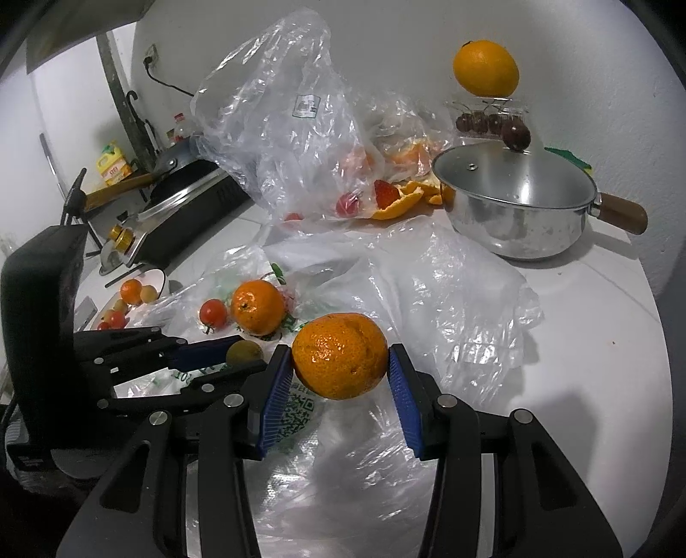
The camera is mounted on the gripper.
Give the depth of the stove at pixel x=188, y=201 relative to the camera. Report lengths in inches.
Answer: 14.1
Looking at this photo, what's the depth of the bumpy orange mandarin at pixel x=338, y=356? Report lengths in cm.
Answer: 10.4
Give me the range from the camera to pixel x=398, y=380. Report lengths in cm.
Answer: 9.8
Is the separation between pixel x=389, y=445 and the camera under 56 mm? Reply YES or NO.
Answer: NO.
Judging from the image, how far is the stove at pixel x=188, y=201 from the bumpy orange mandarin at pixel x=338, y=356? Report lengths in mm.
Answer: 384
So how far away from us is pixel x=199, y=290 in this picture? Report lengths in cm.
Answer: 25.2
